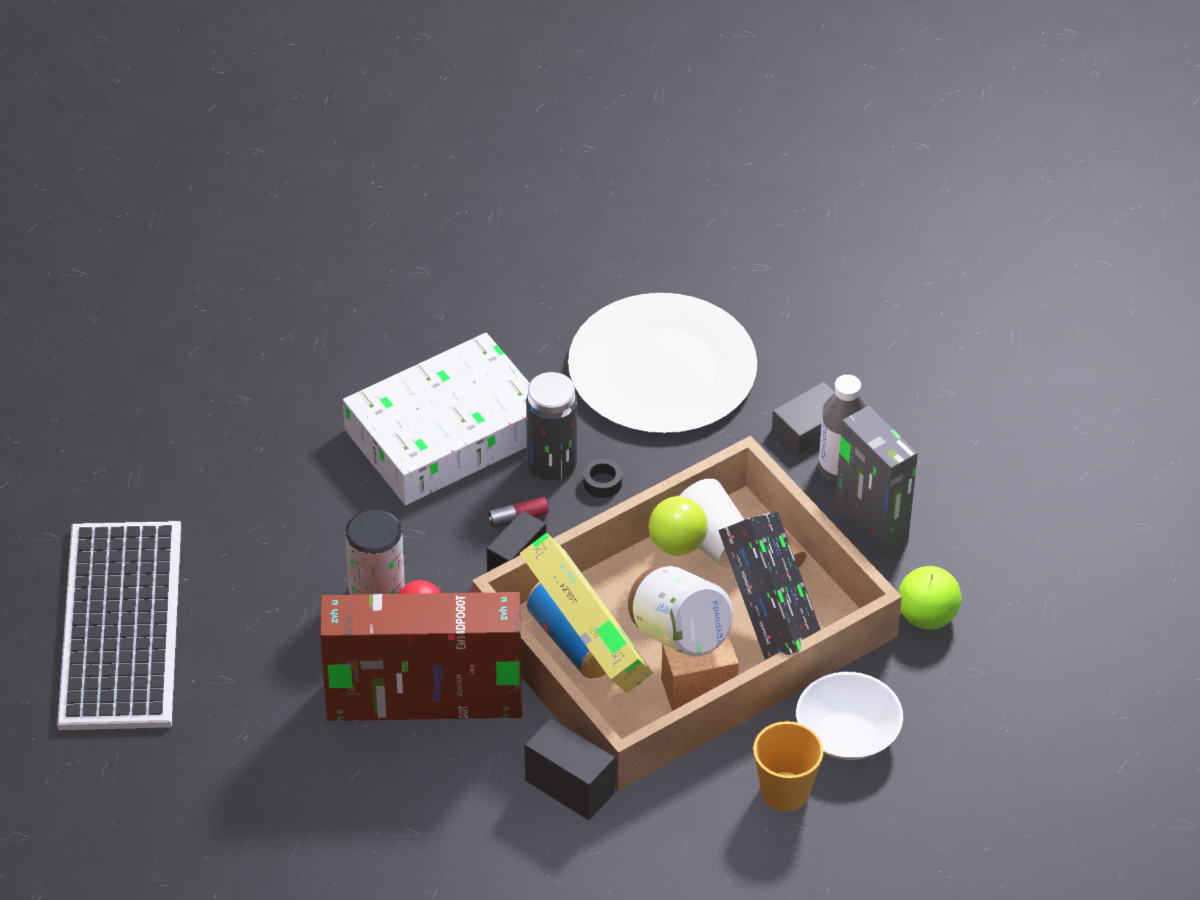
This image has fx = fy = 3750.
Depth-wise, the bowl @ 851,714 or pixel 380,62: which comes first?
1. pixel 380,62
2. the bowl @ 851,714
2.
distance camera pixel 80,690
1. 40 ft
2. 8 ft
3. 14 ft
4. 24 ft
3.
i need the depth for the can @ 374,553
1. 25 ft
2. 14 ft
2.
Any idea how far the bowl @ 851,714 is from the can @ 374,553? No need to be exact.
2 ft
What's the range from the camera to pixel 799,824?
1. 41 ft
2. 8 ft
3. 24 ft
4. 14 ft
4.
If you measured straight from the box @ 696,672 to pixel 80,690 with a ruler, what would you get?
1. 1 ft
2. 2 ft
2.
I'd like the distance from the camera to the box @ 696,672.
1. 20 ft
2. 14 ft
2.
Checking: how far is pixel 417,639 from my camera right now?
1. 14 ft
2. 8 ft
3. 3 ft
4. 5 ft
1.
